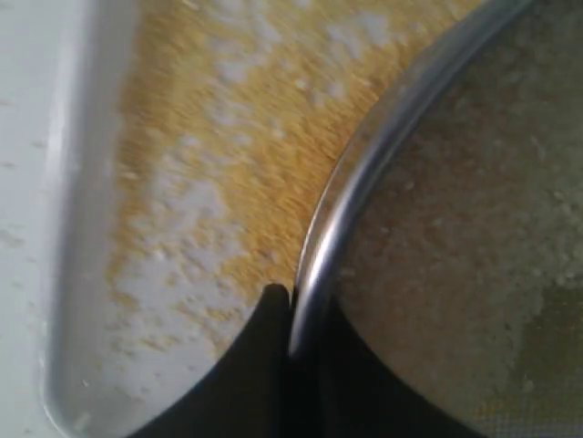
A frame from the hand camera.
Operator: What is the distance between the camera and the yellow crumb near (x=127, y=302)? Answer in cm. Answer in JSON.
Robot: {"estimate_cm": 15.5}
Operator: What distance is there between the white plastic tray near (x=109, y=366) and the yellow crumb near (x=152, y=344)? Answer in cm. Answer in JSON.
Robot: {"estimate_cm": 1.6}
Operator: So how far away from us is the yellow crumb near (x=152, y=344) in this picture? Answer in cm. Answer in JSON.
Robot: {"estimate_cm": 16.1}
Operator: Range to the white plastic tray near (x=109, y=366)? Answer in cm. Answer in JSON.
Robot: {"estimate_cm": 16.0}
